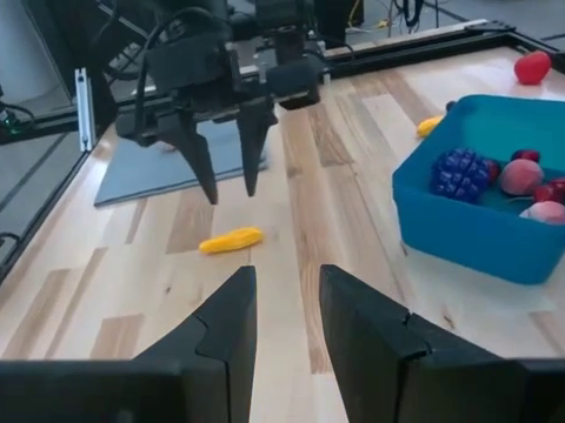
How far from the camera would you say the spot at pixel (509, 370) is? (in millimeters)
40 mm or so.

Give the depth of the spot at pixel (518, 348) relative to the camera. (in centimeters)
Around 26.2 cm.

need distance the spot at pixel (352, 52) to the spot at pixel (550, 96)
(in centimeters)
Just about 34.6 cm.

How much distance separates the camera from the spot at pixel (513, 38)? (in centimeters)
The camera is 67.2 cm from the spot at pixel (513, 38).

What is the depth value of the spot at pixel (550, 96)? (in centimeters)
The spot at pixel (550, 96) sits about 52.1 cm away.

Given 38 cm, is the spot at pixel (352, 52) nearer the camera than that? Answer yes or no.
no

